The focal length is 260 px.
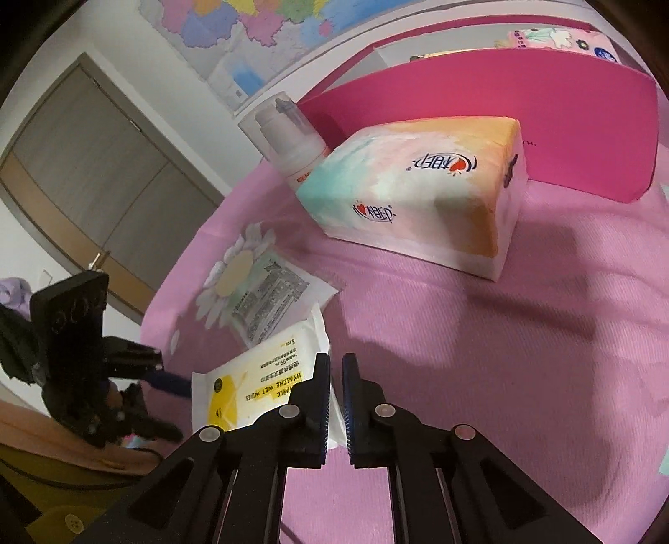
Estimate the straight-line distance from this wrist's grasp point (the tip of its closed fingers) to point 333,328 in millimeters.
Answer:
29

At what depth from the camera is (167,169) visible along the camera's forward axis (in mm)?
1055

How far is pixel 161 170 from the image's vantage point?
103.2cm

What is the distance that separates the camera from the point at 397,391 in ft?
0.370

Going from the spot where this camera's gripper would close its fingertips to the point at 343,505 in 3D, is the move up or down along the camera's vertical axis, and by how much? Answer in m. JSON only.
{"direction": "down", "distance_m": 0.063}

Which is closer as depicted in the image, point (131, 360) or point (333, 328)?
point (333, 328)

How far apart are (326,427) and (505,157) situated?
130mm

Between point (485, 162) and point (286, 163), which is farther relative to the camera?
point (286, 163)

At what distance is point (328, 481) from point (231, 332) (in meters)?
0.151

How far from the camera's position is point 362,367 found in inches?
5.10

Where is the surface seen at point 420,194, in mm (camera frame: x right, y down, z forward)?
(35, -41, 98)

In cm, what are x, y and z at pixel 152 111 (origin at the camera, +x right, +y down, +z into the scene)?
(-98.6, -97.3, 85.3)

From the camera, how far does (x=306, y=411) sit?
8.1 cm

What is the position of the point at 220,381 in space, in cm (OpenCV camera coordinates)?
(-8.4, 6.4, 16.6)

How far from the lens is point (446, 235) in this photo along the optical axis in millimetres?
105

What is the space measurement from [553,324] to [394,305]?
0.086 m

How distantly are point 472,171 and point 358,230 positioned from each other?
8.1 centimetres

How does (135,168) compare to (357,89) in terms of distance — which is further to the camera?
(135,168)

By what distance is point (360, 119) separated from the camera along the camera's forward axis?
165mm

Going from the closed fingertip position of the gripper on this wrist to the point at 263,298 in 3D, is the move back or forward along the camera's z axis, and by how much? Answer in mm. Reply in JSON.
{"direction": "forward", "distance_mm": 65}

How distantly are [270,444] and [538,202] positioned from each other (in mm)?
183

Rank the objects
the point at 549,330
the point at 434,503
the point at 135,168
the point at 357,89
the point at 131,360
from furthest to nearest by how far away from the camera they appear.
the point at 135,168
the point at 131,360
the point at 357,89
the point at 549,330
the point at 434,503

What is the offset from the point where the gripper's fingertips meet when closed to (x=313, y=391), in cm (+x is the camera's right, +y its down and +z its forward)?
(-1.0, 0.1, -3.7)

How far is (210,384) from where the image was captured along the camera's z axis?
170mm

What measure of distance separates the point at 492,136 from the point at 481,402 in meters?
0.124

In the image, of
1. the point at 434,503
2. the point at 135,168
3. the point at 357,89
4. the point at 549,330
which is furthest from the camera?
the point at 135,168

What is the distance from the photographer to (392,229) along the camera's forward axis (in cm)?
12.9
